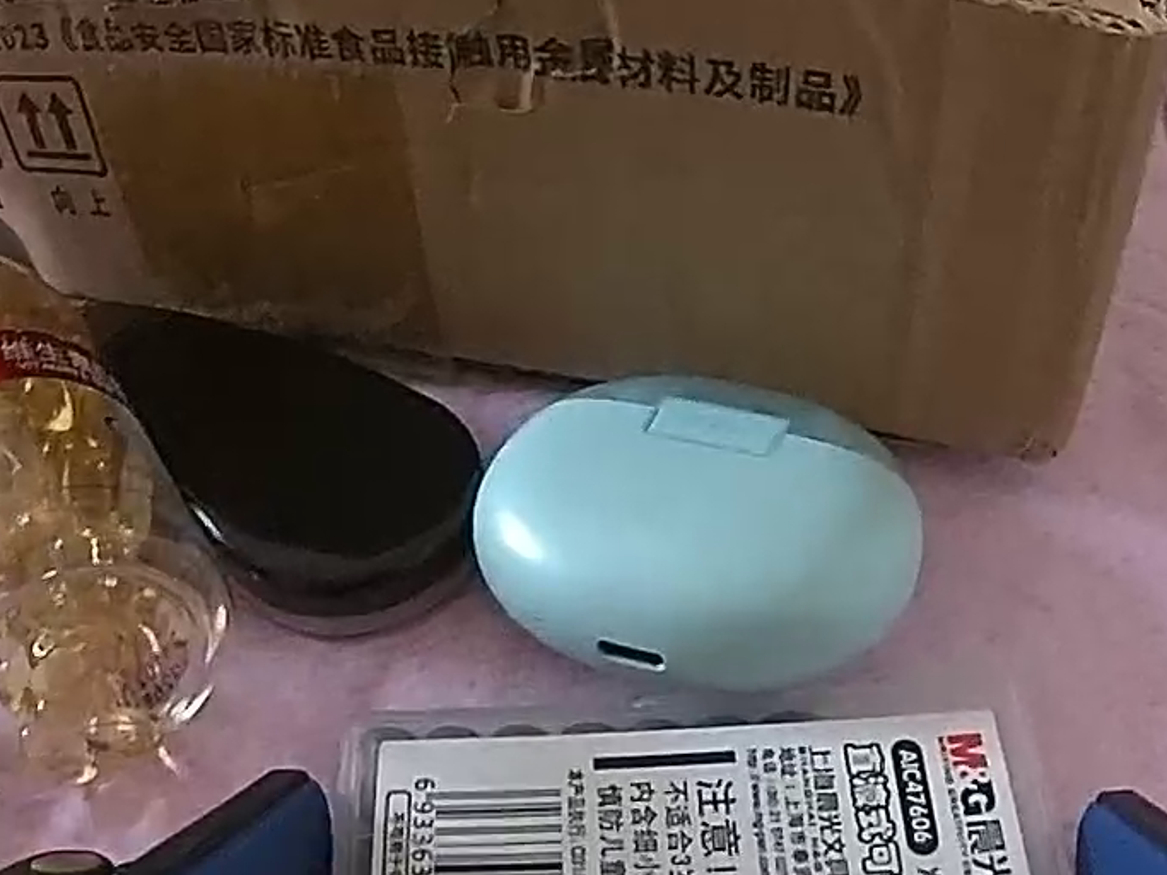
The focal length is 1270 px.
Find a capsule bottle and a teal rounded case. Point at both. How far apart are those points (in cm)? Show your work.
Capsule bottle: pixel (17, 528), depth: about 12.9 cm
Teal rounded case: pixel (701, 528), depth: about 14.6 cm
Offset in the image plane: about 7.8 cm
Depth offset = 14.6 - 12.9 = 1.7 cm
Distance = sqrt(offset in the image plane^2 + depth offset^2) = sqrt(7.8^2 + 1.7^2) = 8.0 cm
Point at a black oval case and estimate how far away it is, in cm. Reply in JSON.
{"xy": [308, 443], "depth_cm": 17.8}
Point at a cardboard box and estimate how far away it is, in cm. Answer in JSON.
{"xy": [496, 187], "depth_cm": 16.7}
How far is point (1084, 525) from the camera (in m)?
0.185
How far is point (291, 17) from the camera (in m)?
0.152
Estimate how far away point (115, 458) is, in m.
0.142
